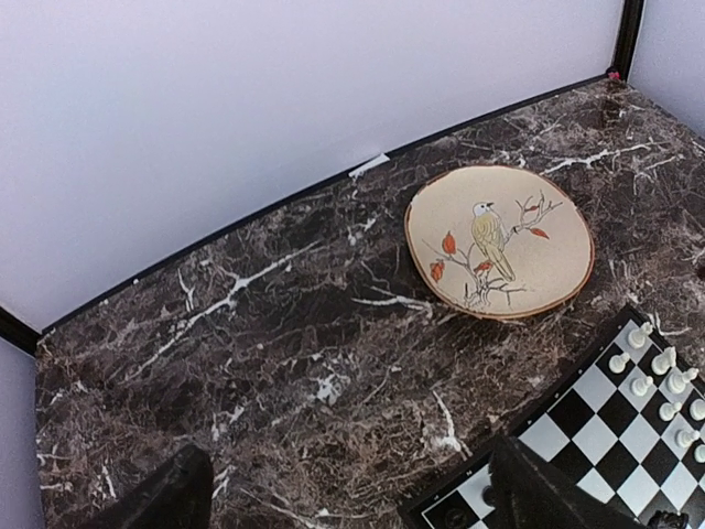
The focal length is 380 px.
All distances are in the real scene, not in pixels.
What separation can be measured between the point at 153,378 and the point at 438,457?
0.998ft

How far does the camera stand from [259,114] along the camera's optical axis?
1.325ft

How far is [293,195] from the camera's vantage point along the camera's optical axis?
502mm

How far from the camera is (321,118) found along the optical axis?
44.1cm

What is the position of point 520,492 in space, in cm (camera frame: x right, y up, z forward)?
(4.0, -5.1, 6.8)

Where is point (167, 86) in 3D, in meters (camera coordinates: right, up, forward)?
(-0.182, 0.186, 0.334)

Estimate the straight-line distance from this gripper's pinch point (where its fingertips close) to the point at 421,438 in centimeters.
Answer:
22.5

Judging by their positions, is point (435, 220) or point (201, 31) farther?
point (435, 220)

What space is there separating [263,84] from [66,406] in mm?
459

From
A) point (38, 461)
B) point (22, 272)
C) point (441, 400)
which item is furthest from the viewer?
point (22, 272)

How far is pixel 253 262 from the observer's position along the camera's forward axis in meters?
0.433

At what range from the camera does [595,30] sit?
1.576 ft

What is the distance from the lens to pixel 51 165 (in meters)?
0.325

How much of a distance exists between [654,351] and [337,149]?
0.437m

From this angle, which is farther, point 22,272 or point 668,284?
point 22,272

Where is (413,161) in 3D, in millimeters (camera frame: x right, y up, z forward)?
(92, 137, 478)

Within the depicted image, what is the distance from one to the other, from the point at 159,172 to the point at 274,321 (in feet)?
0.728

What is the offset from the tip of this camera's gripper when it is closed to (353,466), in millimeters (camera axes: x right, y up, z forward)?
(6, -113, 194)

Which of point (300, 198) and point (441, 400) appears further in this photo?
point (300, 198)

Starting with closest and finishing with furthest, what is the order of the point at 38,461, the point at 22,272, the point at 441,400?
the point at 441,400 < the point at 38,461 < the point at 22,272

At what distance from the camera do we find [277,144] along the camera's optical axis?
1.455 feet

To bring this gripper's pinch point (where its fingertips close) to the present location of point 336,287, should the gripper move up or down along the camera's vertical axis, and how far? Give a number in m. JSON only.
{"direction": "up", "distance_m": 0.032}

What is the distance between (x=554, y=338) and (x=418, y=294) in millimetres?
141

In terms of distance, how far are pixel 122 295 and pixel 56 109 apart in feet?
0.844

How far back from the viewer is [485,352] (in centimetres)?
32.0

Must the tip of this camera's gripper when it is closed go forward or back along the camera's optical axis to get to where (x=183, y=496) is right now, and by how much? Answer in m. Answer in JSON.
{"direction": "back", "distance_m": 0.024}

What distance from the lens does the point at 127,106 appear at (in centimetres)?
32.8
